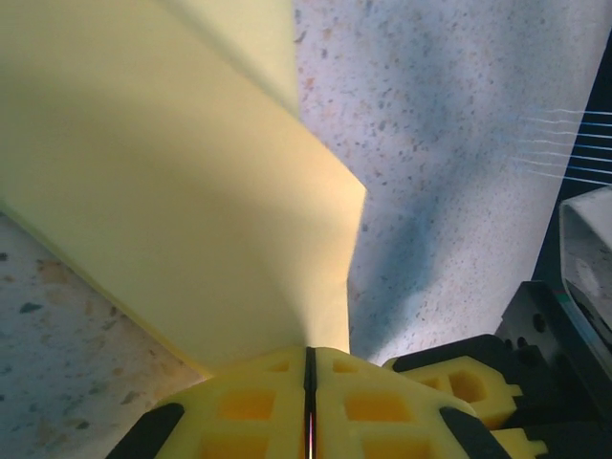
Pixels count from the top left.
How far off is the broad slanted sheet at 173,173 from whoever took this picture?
6 centimeters
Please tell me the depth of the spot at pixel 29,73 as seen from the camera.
5 centimeters
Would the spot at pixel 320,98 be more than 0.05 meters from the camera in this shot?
yes
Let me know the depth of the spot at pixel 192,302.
7 centimeters
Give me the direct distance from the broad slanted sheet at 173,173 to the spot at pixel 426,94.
11 centimeters
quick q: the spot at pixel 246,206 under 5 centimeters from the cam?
no
